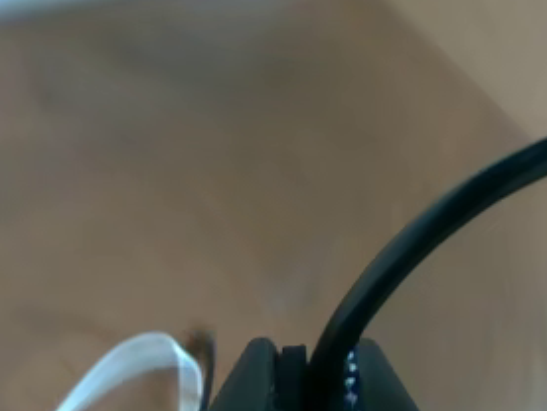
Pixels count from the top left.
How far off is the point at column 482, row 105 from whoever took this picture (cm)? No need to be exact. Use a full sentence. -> The range from the camera to the point at column 482, row 105 is 85 centimeters.
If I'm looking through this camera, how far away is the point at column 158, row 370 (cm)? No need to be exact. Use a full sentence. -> In camera coordinates, the point at column 158, row 370 has a depth of 39 centimeters.
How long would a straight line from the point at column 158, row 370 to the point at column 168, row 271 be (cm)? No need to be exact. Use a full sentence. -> Measured point to point, the point at column 158, row 370 and the point at column 168, row 271 are 7 centimeters apart.
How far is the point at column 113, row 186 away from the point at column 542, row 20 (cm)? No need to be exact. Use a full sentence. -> Between the point at column 113, row 186 and the point at column 542, row 20, the distance is 60 centimeters.
